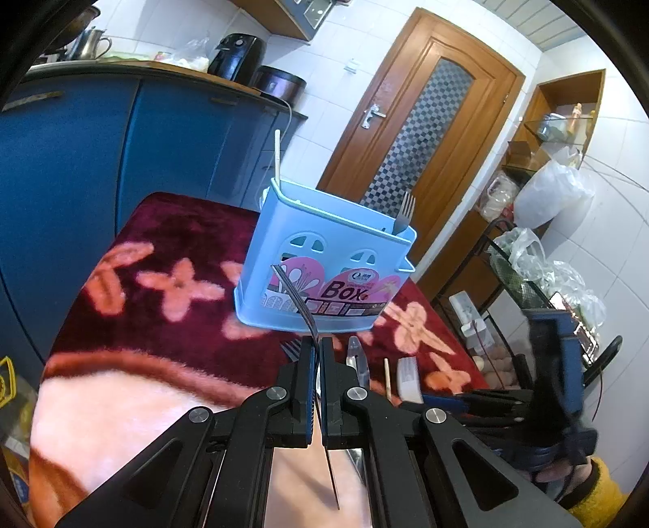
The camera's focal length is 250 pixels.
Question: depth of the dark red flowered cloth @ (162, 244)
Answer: ~11.2 inches.

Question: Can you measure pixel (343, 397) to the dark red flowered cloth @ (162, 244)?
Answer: ~12.3 inches.

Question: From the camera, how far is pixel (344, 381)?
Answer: ~3.5 inches.

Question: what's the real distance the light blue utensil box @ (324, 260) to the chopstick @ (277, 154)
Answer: ~4.3 inches.

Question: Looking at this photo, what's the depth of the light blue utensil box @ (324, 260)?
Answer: ~8.9 inches.

